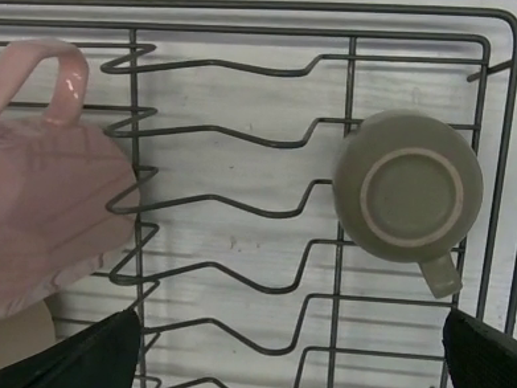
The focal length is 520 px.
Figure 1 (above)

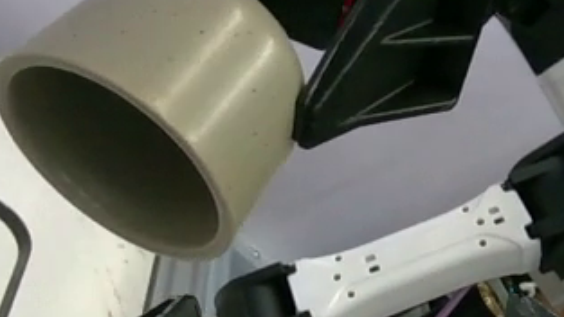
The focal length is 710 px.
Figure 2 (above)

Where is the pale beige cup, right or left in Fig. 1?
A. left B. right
B
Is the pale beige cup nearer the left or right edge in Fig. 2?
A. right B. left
B
